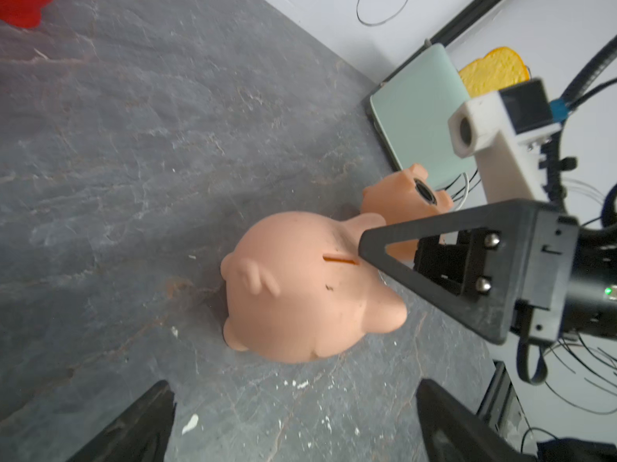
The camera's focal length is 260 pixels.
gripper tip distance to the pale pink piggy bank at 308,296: 0.05 meters
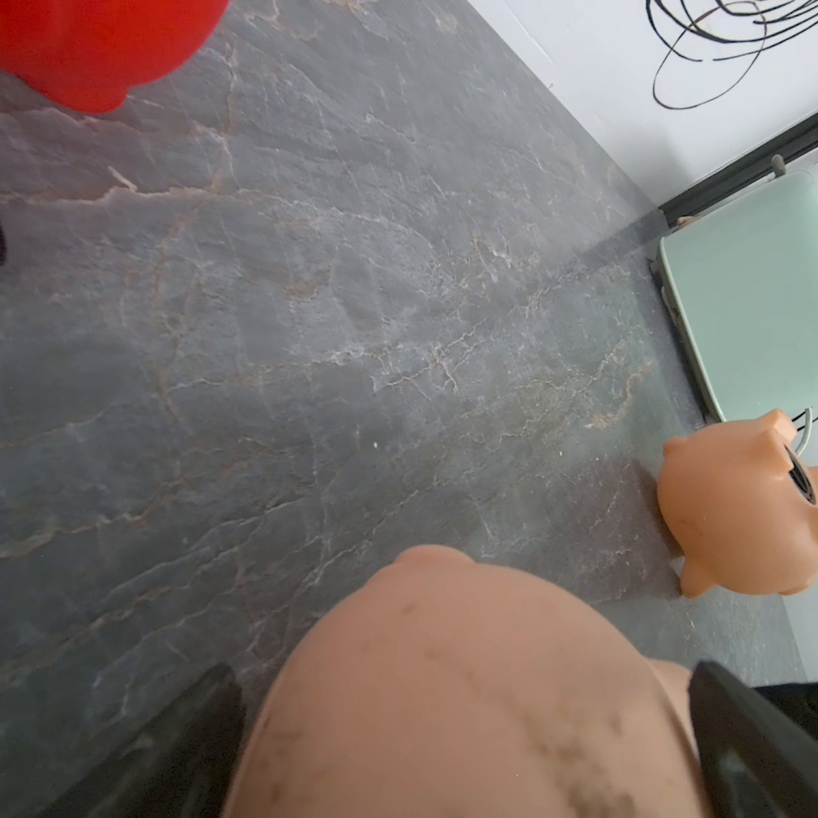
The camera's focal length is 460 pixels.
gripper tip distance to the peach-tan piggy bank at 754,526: 0.28 meters
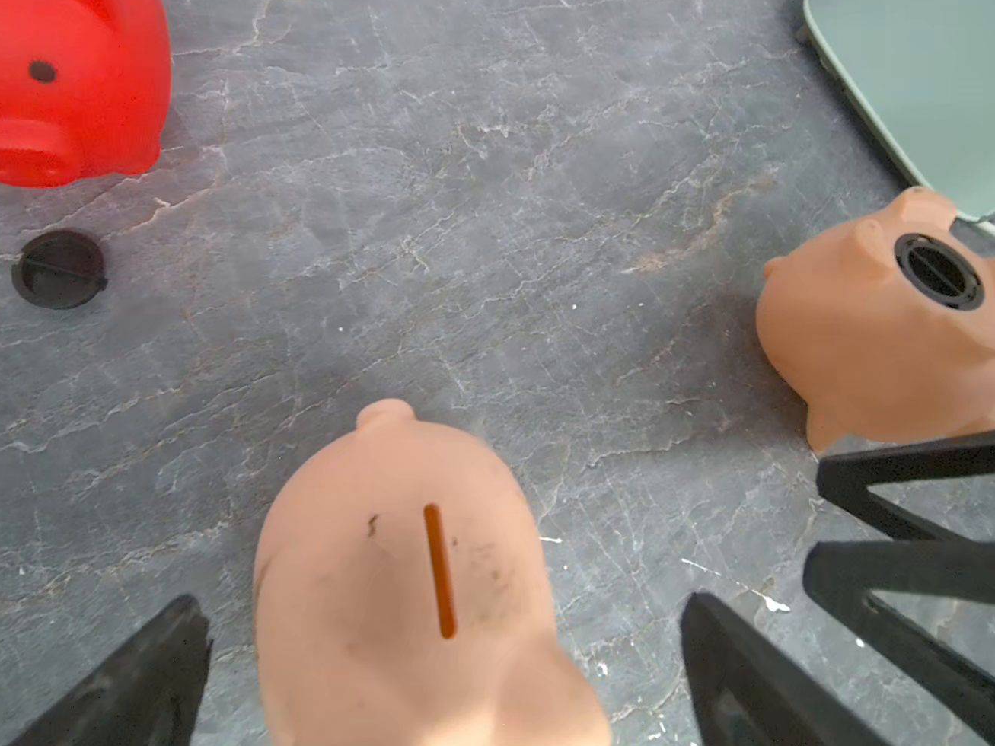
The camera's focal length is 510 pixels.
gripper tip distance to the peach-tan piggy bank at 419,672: 0.05 meters
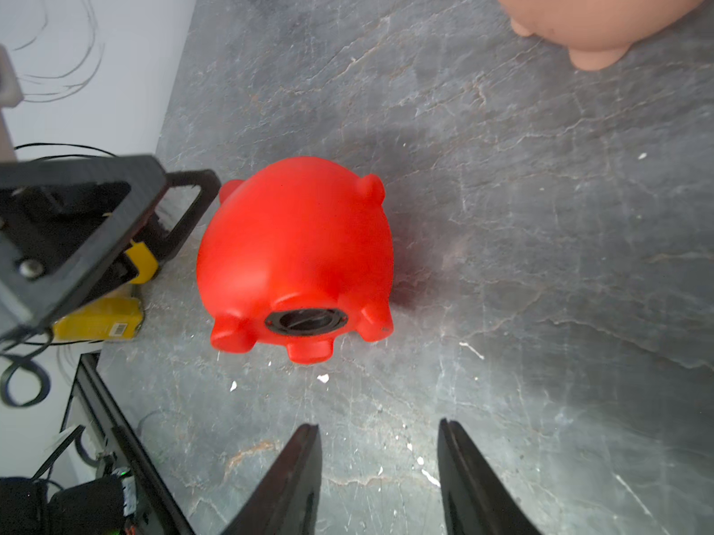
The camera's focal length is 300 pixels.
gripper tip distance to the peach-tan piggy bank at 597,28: 0.17 meters
